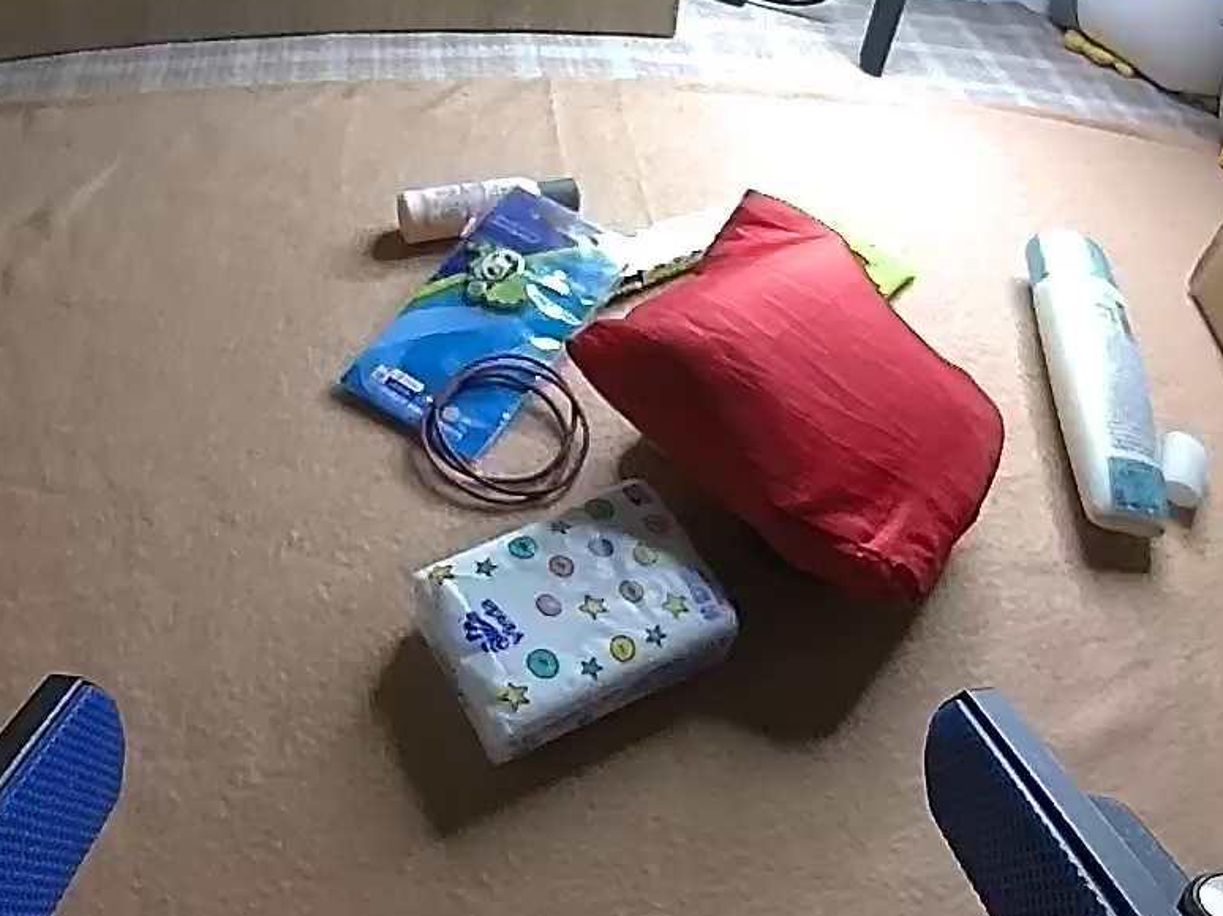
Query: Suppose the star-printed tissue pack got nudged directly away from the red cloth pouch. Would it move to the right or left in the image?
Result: left
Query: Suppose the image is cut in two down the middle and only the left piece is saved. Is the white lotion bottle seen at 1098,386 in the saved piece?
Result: no
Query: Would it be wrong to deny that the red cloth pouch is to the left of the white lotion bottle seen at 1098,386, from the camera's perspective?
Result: yes
